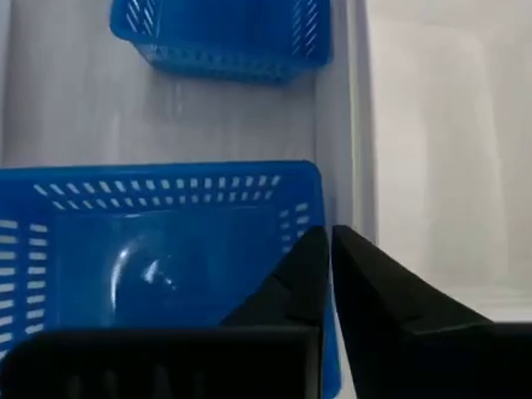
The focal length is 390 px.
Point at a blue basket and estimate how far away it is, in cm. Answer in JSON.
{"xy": [228, 22], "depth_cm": 26.7}
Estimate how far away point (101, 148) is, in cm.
23.0
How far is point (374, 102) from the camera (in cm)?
16.8
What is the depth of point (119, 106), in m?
0.238
